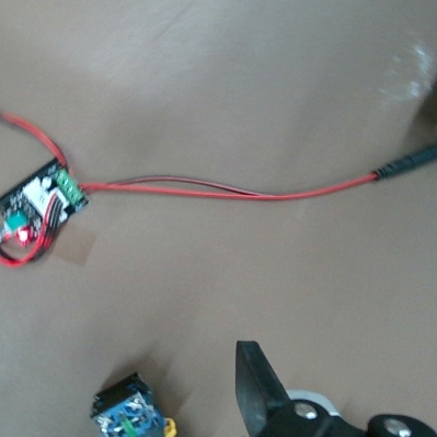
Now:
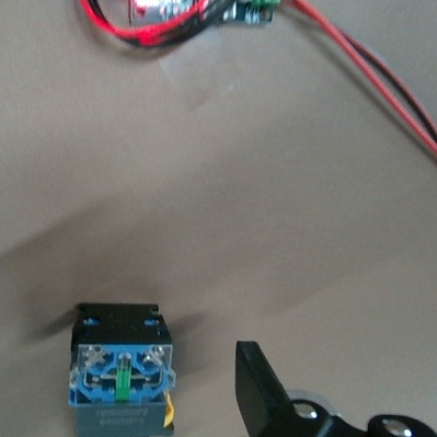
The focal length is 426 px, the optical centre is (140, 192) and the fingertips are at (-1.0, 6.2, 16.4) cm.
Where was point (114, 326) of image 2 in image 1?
[111, 399]
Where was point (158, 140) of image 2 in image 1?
[77, 289]
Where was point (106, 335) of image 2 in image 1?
[106, 406]
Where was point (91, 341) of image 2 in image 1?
[98, 413]
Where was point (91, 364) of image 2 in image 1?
[105, 426]
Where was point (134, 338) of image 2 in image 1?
[119, 400]
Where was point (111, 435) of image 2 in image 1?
out of view
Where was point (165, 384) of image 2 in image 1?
[150, 416]
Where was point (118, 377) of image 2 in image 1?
[124, 425]
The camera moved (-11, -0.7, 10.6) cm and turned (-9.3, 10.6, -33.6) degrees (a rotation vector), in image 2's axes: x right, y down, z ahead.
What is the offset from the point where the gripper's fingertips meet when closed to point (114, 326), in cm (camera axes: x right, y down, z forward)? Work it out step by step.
In image 1: (111, 399)
Lens distortion: small
Corrected for the turn = (111, 399) rotated by (9.3, -10.6, 33.6) degrees = (-53, 259)
Disparity in x = -53 − 114 = -167 px
Pixels from centre = -53 − 140 = -193 px
Depth = (focal length × move right − pixels from centre × move ahead) / disparity = (426 × (-11) − (-193) × 10.6) / (-167) = (-4686 − (-2045.8)) / (-167) = -2640.2 / (-167) = 15.8 cm
Right of the camera = (x − centre x) × depth / focal length = (114 − 140) × 15.8 / 426 = -1.0 cm
Down from the camera = (y − centre y) × depth / focal length = (326 − 192) × 15.8 / 426 = 5.0 cm
Offset = (right, down, depth) − fingertips = (-1.0, 5.0, 15.8) − (-1.0, 6.2, 16.4) = (0.0, -1.2, -0.6) cm
If I closed now, would that point be between the fingertips? maybe
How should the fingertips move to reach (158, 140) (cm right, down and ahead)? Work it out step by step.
In image 1: (77, 289)
Lens distortion: small
Corrected for the turn = (77, 289) rotated by (9.3, -10.6, 33.6) degrees = (-27, 149)
Disparity in x = -27 − 158 = -185 px
Pixels from centre = -27 − 140 = -167 px
Depth = (focal length × move right − pixels from centre × move ahead) / disparity = (426 × (-11) − (-167) × 10.6) / (-185) = (-4686 − (-1770.2)) / (-185) = -2915.8 / (-185) = 15.8 cm
Right of the camera = (x − centre x) × depth / focal length = (158 − 140) × 15.8 / 426 = 0.7 cm
Down from the camera = (y − centre y) × depth / focal length = (140 − 192) × 15.8 / 426 = -1.9 cm
Offset = (right, down, depth) − fingertips = (0.7, -1.9, 15.8) − (-1.0, 6.2, 16.4) = (1.7, -8.1, -0.6) cm
If I closed now, would that point be between the fingertips? no
